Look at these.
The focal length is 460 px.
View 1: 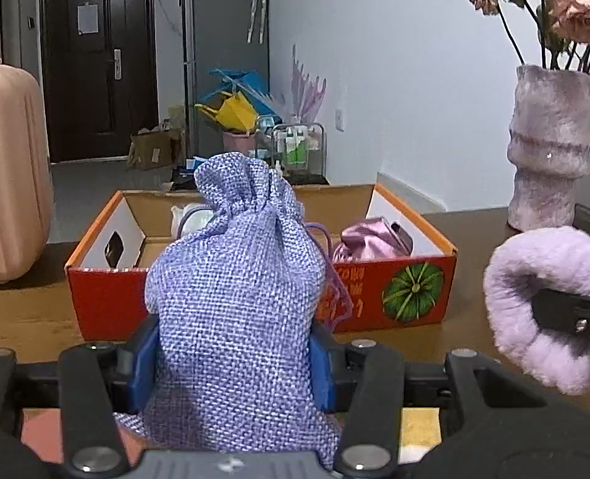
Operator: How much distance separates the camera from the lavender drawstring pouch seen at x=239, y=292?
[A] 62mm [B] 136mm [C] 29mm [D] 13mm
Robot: B
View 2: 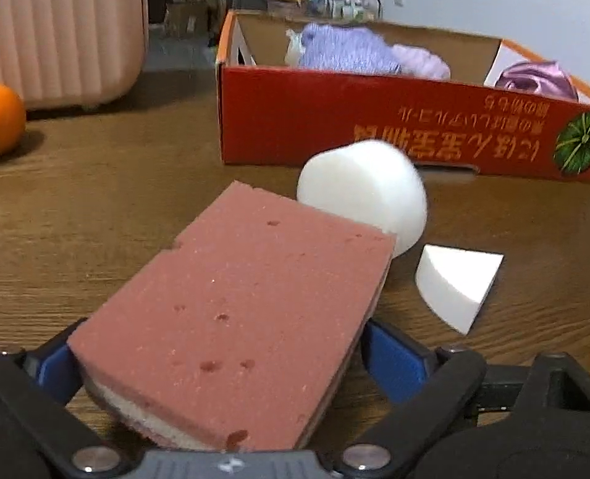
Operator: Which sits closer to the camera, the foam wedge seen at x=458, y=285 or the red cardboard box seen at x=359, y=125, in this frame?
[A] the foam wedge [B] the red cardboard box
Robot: A
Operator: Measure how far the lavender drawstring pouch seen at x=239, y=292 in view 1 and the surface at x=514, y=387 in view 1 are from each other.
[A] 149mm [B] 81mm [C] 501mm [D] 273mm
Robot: B
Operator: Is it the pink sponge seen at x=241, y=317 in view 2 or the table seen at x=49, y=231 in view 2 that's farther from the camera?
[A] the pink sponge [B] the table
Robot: B
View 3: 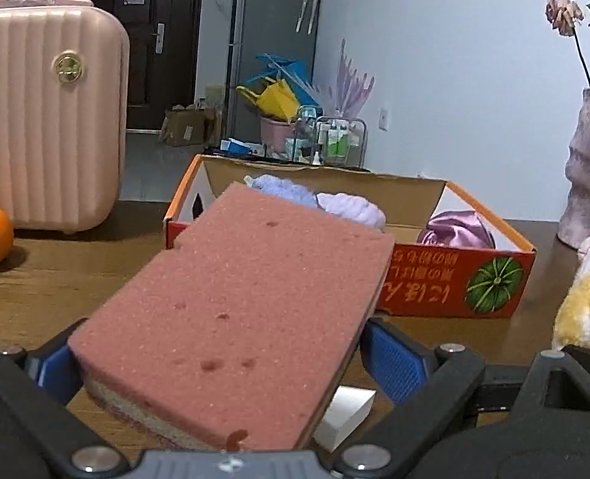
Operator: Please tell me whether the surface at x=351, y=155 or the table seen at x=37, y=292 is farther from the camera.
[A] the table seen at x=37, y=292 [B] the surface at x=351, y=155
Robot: B
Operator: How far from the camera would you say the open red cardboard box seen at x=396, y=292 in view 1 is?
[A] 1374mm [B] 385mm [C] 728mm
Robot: B
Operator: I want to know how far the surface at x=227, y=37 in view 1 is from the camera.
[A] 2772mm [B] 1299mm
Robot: A
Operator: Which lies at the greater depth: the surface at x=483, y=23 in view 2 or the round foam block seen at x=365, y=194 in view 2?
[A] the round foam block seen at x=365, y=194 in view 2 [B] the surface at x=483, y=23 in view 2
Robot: B
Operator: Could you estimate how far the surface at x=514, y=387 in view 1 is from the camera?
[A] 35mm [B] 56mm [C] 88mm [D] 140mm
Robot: C
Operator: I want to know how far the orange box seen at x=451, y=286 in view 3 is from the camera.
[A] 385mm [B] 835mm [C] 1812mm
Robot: A
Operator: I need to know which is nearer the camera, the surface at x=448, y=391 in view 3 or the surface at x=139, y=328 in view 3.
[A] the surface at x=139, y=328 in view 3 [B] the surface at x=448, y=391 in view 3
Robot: B
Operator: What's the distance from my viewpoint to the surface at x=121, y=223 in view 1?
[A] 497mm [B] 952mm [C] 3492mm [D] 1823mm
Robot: A
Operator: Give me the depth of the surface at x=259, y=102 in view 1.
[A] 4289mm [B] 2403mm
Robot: B
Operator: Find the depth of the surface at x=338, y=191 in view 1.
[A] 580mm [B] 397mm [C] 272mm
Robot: A
